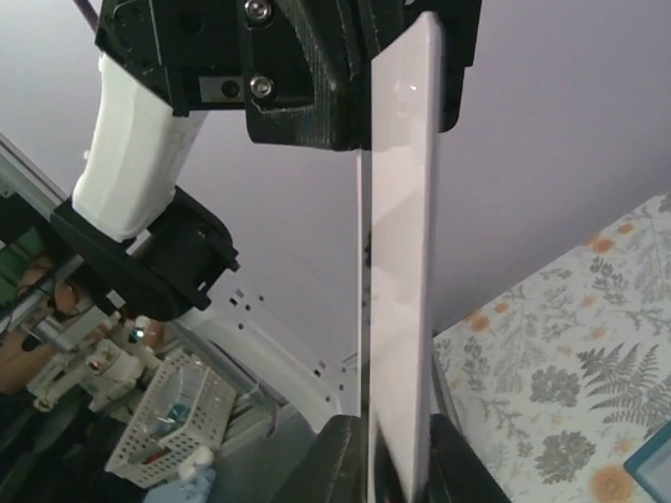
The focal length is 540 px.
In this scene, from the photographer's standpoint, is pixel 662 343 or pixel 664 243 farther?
pixel 664 243

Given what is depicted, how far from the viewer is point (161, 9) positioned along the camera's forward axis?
16.4 centimetres

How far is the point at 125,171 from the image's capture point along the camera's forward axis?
38.4cm

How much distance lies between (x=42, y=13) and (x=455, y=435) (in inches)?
30.44

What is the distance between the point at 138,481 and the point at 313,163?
2.171 ft

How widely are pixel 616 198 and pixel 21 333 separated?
0.961 m

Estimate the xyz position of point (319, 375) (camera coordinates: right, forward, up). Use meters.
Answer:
(-0.014, 0.523, -0.120)

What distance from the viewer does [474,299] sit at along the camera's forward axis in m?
0.861

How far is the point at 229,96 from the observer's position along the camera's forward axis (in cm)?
18.5

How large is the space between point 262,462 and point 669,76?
82.6 centimetres

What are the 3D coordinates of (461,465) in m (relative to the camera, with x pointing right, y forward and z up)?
(0.017, 0.069, -0.028)

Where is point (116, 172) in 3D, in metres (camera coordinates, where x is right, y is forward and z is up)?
(-0.152, 0.388, 0.055)

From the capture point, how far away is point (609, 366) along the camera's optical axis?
0.561 meters

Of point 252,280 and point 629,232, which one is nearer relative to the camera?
point 629,232

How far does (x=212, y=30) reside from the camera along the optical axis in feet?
0.556

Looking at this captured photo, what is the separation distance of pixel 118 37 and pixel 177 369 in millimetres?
938

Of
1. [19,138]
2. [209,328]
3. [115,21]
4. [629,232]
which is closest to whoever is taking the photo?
[115,21]

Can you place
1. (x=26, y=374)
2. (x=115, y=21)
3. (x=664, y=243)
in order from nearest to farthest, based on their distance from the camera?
(x=115, y=21), (x=664, y=243), (x=26, y=374)

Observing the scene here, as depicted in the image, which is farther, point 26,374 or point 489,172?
point 26,374

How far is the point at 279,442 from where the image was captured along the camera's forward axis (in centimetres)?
85.5

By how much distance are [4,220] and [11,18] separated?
333mm

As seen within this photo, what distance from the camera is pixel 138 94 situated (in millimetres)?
323

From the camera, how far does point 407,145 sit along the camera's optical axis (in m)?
0.072
